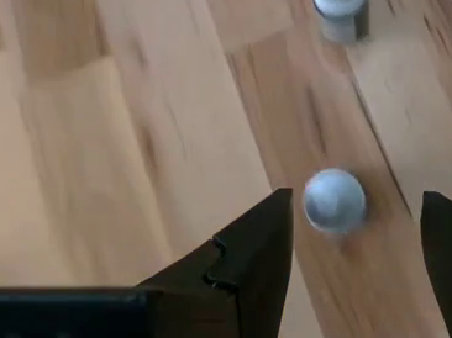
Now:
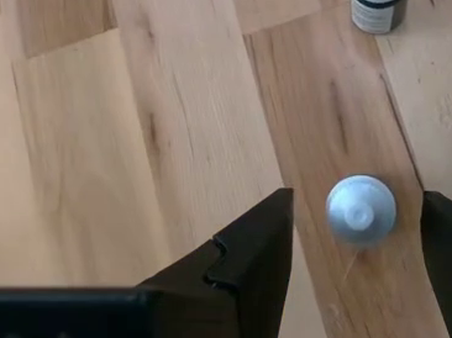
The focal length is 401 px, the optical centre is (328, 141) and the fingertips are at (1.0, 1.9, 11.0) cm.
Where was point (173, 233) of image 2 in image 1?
[174, 236]
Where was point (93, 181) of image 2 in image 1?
[98, 196]
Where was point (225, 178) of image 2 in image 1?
[217, 182]
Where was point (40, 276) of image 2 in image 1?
[49, 280]
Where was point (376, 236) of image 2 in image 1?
[351, 223]
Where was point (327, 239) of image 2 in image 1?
[312, 230]
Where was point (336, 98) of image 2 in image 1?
[312, 104]
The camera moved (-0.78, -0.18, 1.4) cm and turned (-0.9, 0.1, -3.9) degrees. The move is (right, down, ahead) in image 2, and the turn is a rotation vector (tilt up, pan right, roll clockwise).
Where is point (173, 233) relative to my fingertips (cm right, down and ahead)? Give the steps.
Match in image 1: (174, 236)
Lens distortion: small
Corrected for the turn = (174, 236) rotated by (0.9, -0.1, 3.9) degrees = (168, 219)
Disparity in y = 219 - 233 = -14 px
Pixels from centre = 219 - 141 = 78 px
Depth = (focal length * move down - pixels from centre * move ahead) / disparity = (401 * (-0.18) - 78 * 1.4) / (-14) = (-72.18 - 109.2) / (-14) = -181.38 / (-14) = 13.0 cm
Right of the camera = (x - centre x) * depth / focal length = (173 - 328) * 13.0 / 401 = -5.0 cm
Down from the camera = (y - centre y) * depth / focal length = (233 - 141) * 13.0 / 401 = 3.0 cm
From the fingertips = (right, down, depth) - fingertips = (-5.0, 3.0, 13.0) - (1.0, 1.9, 11.0) = (-6.0, 1.1, 2.0) cm
Would closing now pinch that exact spot? no
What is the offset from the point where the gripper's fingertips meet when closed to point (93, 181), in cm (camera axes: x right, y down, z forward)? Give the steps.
Match in image 1: (98, 196)
Lens distortion: small
Corrected for the turn = (98, 196) rotated by (0.9, -0.1, 3.9) degrees = (94, 174)
Disparity in y = 174 - 181 = -7 px, too small to triangulate
Depth by eye ≈ 14.2 cm
Right of the camera = (x - centre x) * depth / focal length = (93 - 328) * 14.2 / 401 = -8.3 cm
Down from the camera = (y - centre y) * depth / focal length = (181 - 141) * 14.2 / 401 = 1.4 cm
From the fingertips = (right, down, depth) - fingertips = (-8.3, 1.4, 14.2) - (1.0, 1.9, 11.0) = (-9.3, -0.5, 3.2) cm
Would closing now pinch that exact spot? no
